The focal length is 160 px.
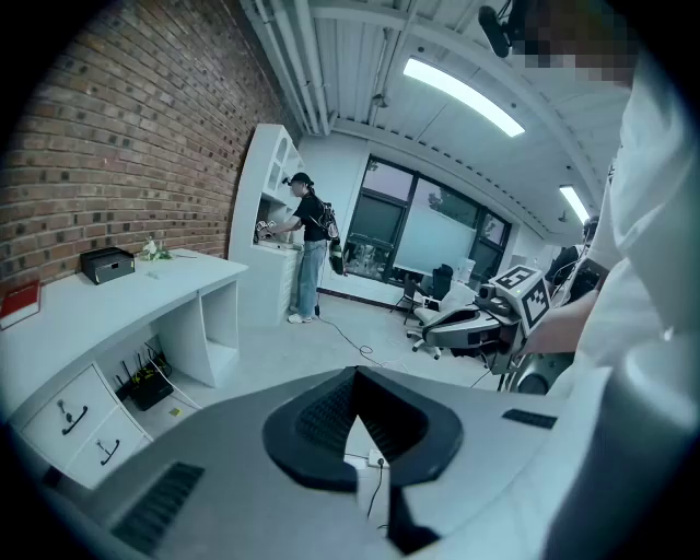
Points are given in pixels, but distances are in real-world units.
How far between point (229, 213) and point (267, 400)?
1799 mm

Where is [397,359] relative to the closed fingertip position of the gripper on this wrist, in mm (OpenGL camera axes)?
(464, -739, -1521)

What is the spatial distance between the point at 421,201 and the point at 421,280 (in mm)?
1498

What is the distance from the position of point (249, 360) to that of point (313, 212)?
1399mm

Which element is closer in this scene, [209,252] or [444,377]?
[209,252]

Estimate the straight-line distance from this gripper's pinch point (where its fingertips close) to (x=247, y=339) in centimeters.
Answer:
157.6

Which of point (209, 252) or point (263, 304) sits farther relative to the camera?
point (263, 304)

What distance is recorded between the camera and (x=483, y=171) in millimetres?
2083

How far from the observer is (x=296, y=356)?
1.32 meters

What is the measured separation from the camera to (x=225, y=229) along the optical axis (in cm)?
129.3

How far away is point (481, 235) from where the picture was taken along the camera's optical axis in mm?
2951

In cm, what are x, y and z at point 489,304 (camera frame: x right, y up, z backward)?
(21.1, -3.1, -21.2)

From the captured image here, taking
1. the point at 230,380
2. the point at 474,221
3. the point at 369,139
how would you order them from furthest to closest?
the point at 474,221 → the point at 369,139 → the point at 230,380

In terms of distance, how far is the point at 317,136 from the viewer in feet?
6.75

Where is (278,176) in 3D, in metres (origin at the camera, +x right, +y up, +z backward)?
(-0.737, 1.070, -1.387)

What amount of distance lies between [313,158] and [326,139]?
38.4 centimetres

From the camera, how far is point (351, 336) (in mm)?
1849

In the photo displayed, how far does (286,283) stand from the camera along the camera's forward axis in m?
1.63

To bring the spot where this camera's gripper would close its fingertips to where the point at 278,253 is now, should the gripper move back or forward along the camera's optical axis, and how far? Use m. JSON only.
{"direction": "forward", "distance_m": 1.288}

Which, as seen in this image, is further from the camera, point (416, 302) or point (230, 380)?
point (416, 302)

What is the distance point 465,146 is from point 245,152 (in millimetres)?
2883

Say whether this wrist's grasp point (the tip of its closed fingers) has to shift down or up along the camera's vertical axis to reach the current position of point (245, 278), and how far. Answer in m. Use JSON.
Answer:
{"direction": "up", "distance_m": 0.112}

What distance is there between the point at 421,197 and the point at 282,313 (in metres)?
2.96

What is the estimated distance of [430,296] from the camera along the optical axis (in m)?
2.46

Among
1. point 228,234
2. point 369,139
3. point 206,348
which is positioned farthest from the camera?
point 369,139

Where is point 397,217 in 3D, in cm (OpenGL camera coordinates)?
(78.9, 119.3, -275.2)

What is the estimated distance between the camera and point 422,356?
1792mm
